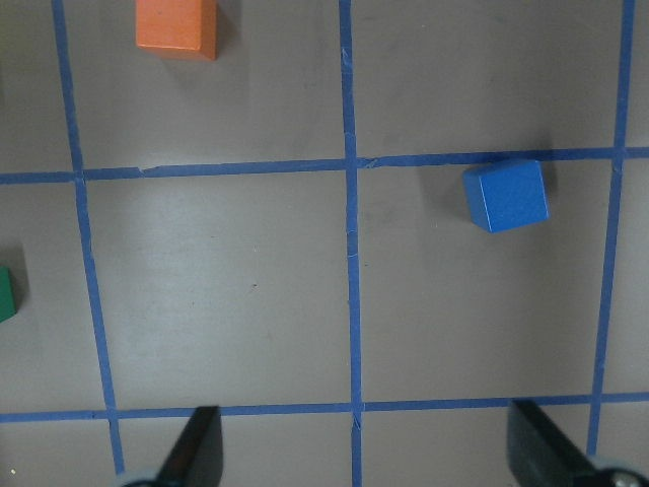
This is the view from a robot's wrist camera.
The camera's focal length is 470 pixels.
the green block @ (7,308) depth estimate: 43.8 centimeters
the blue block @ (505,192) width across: 6.1 centimeters
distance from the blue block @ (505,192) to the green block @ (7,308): 45.5 centimeters
